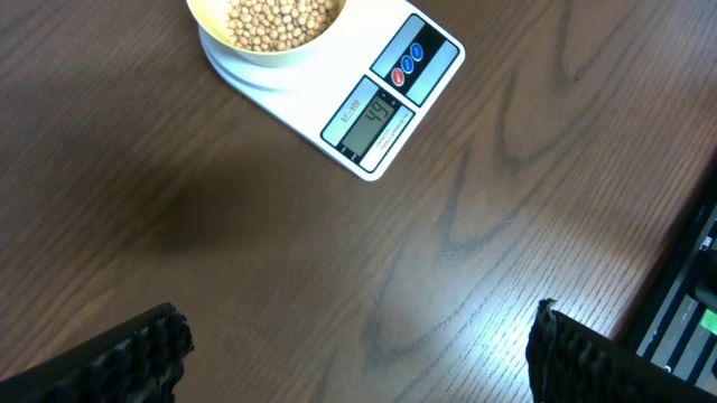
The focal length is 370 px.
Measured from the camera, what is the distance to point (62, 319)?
30.0 cm

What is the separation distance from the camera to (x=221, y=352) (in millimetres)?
301

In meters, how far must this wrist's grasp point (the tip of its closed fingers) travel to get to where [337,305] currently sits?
0.22

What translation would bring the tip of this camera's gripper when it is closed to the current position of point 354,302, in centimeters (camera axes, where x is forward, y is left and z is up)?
(21.5, 0.5, -5.2)

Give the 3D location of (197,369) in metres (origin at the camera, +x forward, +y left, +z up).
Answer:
(0.299, 0.136, -0.139)

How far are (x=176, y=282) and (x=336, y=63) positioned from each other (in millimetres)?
231

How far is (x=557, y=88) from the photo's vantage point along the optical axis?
341 millimetres

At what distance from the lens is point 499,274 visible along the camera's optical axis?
0.32 metres

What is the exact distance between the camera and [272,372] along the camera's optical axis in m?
0.30

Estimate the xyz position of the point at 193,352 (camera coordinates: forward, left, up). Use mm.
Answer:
(300, 140, -125)

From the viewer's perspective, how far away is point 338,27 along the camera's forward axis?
12.34 inches

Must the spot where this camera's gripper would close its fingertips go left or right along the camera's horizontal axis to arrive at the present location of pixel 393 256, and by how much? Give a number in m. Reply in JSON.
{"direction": "right", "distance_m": 0.029}

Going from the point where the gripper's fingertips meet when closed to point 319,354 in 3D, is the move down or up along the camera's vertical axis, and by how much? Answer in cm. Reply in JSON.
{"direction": "down", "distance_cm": 9.4}

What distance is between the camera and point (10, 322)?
11.73 inches

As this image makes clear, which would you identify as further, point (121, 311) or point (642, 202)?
point (642, 202)

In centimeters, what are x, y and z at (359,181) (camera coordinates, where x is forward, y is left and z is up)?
(32.3, 0.2, 1.8)

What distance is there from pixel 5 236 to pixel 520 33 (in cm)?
49.6

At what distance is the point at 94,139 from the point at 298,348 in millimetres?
257

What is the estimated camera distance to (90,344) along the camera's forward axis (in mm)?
69

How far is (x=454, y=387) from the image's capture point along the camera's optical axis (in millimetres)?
304

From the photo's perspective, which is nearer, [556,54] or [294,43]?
[294,43]

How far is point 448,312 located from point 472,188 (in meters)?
0.11

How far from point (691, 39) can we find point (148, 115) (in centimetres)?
52.0

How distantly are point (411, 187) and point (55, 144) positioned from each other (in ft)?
1.04
